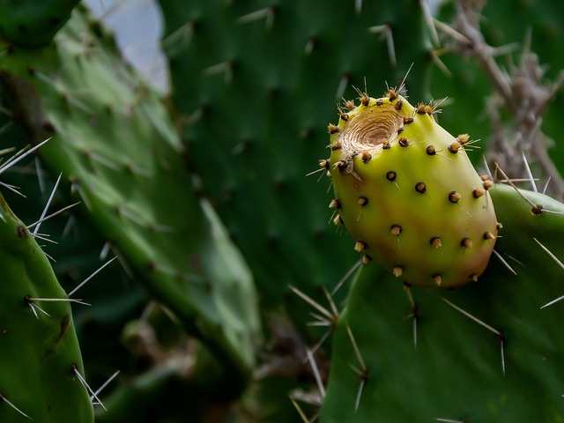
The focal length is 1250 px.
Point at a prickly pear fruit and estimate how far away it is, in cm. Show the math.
Position in the image: (411, 192)
Opposite edges: (349, 102), (469, 280)
Apparent size = sqrt((469 - 349)^2 + (280 - 102)^2) = 215 px
Actual size: about 6.8 cm
Depth = focal length * actual size / apparent size = 1250 * 6.8 / 215 = 39.5 cm
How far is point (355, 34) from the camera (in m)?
0.576
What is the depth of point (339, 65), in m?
0.579
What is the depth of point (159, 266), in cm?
58.0
